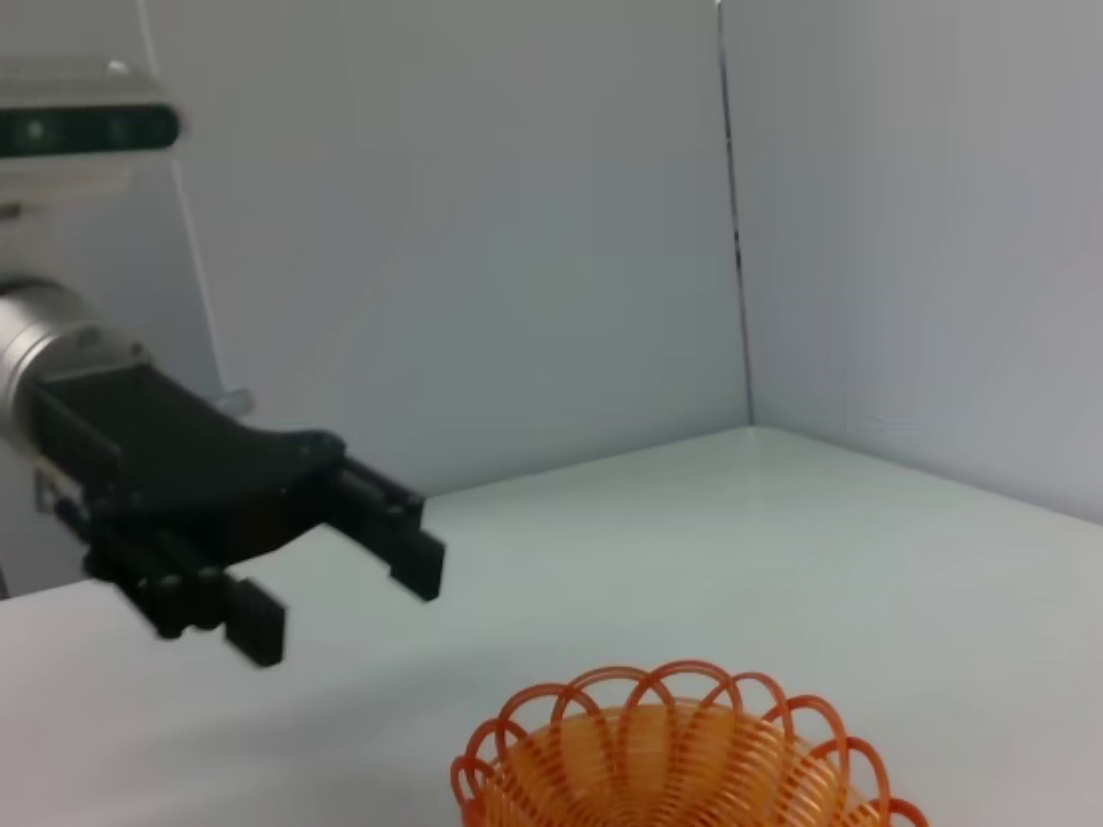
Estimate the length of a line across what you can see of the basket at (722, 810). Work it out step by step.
Real size ≈ 12.7 cm
Opposite edges: (461, 810), (917, 810)
Size in the image = 917 − 461 = 456 px
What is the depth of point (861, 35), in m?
0.733
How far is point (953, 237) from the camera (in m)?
0.695
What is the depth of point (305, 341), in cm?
80.6
